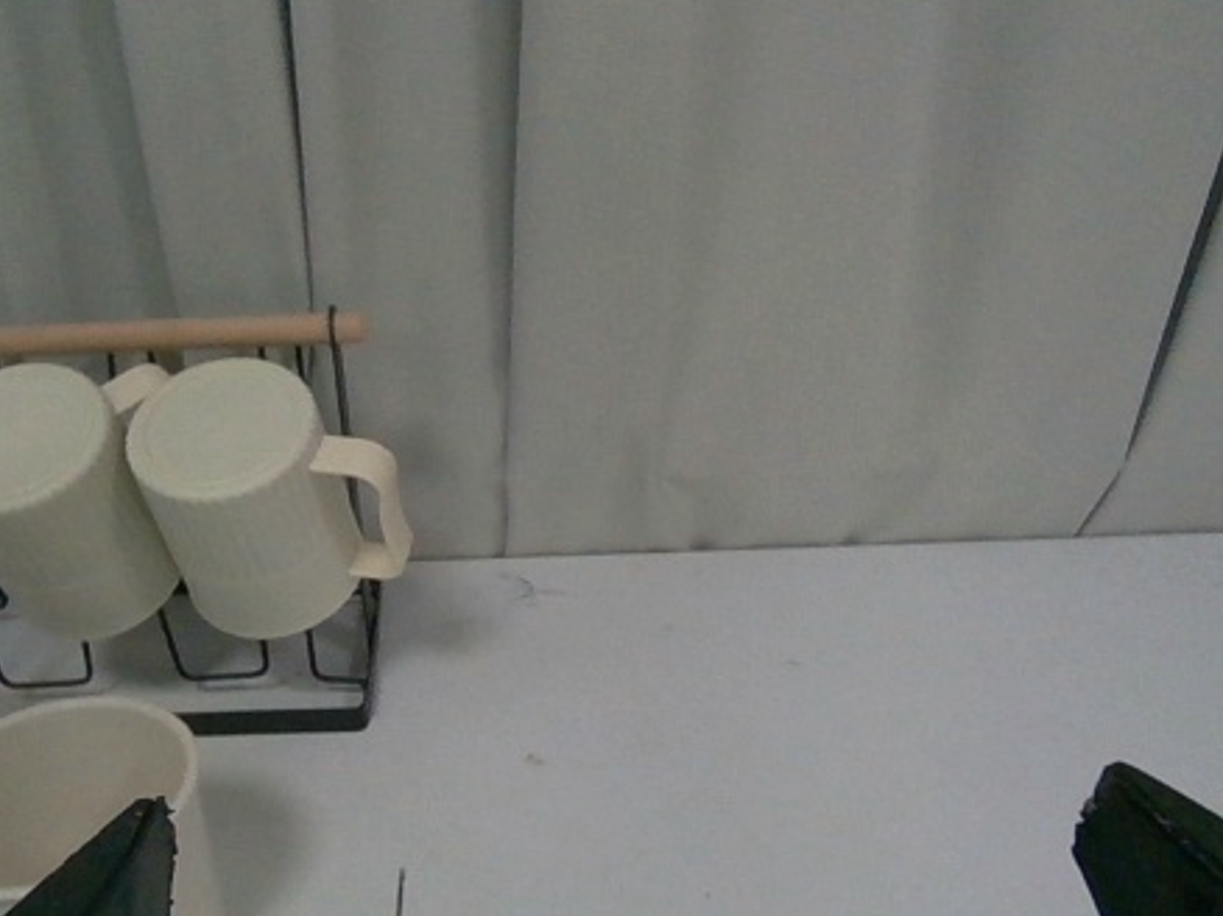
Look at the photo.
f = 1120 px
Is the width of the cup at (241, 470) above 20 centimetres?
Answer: No
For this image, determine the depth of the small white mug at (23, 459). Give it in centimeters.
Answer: 40
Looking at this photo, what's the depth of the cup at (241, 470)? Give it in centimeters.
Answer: 40
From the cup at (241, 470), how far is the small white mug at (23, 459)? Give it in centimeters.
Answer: 8
